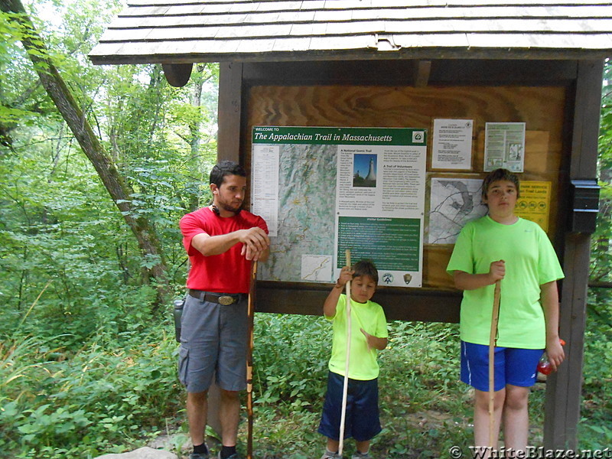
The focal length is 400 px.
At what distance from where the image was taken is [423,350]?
16.9 ft

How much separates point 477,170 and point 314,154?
1.22 m

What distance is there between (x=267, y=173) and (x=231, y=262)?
0.75 meters

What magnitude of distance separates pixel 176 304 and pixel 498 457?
2633mm

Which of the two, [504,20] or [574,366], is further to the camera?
[574,366]

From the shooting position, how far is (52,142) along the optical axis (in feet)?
34.7

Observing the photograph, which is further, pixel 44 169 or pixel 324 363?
pixel 44 169

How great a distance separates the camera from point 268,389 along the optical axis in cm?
420

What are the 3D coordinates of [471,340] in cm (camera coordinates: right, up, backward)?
(110, -74, -266)

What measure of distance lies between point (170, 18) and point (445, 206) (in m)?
2.37

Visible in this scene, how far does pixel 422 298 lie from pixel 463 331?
0.39 m

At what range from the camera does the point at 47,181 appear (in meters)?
8.77

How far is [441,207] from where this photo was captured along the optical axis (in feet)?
9.79

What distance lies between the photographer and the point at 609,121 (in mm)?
4012

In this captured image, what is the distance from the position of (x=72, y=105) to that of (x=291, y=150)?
581cm

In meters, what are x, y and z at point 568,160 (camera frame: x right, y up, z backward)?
(1.87, 0.49, -2.85)

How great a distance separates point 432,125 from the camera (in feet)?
9.69

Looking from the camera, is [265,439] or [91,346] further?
[91,346]

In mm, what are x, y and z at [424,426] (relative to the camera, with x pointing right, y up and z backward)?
(1128, -1880, -3811)

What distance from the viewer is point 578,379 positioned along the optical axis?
2.83 m

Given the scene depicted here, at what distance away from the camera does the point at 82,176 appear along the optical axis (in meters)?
8.74

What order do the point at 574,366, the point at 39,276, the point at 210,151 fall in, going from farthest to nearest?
the point at 210,151
the point at 39,276
the point at 574,366

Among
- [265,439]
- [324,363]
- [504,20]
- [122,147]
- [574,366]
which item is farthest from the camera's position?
[122,147]
